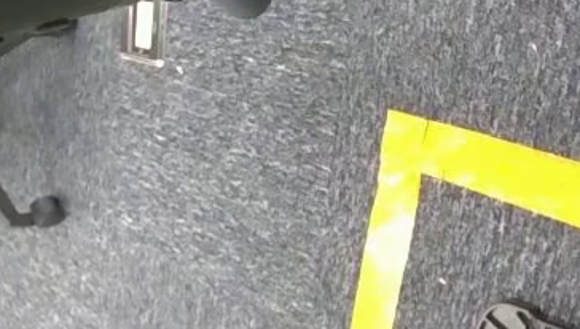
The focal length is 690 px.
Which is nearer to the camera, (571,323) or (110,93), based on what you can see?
(571,323)

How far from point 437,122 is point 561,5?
12.7cm

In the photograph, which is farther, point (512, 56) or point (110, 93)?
point (110, 93)

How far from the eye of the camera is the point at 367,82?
22.54 inches

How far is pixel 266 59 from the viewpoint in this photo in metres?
0.650

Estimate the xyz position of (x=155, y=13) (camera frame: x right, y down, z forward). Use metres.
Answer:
(-0.144, -0.163, 0.762)

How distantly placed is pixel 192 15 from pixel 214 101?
0.308 feet

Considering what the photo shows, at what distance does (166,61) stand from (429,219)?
0.358 metres

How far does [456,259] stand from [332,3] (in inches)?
9.44

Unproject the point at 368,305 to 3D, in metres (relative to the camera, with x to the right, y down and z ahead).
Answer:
(0.069, 0.122, 0.588)

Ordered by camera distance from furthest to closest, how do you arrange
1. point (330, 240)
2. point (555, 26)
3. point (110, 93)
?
point (110, 93) > point (330, 240) > point (555, 26)

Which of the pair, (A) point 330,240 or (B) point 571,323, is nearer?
(B) point 571,323

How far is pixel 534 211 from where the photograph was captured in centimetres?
47.7

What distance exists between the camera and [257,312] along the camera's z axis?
0.688 m

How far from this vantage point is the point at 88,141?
86.9cm

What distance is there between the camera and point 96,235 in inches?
34.46

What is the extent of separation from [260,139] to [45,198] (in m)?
0.391

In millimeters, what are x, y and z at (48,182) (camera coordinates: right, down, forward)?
(-317, 25, 943)

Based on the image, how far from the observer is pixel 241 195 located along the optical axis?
27.14 inches

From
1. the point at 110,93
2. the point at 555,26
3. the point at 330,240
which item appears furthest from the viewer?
the point at 110,93

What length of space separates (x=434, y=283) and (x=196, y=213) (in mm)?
294

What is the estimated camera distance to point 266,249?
672 mm

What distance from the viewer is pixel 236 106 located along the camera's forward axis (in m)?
0.684
